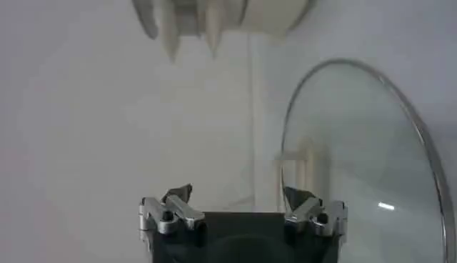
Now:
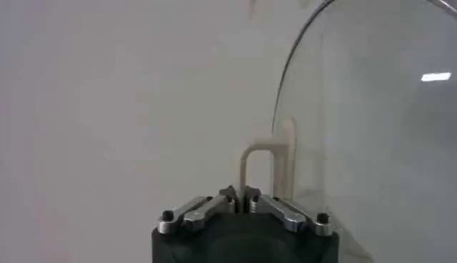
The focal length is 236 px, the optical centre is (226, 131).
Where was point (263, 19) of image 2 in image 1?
[198, 54]
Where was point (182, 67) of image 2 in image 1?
[125, 90]
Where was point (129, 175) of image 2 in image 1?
[68, 189]
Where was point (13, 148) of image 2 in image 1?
out of view
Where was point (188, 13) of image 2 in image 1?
[131, 44]
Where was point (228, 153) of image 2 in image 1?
[165, 167]
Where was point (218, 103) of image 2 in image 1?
[158, 123]
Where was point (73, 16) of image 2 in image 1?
[17, 36]
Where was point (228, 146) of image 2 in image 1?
[166, 161]
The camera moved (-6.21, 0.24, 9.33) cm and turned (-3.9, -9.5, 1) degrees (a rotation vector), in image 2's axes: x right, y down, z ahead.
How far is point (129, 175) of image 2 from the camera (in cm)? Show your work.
In image 1: (68, 189)
Lens distortion: small
Corrected for the turn = (68, 189) rotated by (3.9, 9.5, -1) degrees = (122, 170)
Disparity in x = 122 - 129 = -7 px, too small to triangulate
Depth by eye ≈ 62.7 cm
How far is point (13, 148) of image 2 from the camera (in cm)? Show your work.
In image 1: out of view, so can't triangulate
Depth by eye ≈ 62.5 cm
